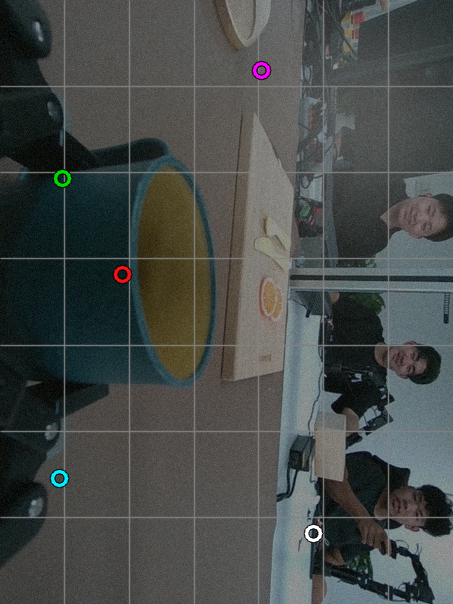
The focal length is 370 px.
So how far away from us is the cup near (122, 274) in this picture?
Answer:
about 9.5 centimeters
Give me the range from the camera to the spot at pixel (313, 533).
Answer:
about 122.9 centimeters
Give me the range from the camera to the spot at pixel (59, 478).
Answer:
about 20.4 centimeters
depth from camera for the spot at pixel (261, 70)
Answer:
about 52.6 centimeters
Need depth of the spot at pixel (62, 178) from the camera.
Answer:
about 11.4 centimeters
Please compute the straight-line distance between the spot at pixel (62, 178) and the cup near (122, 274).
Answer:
about 4.4 centimeters
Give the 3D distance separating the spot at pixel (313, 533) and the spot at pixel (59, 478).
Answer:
about 129.2 centimeters
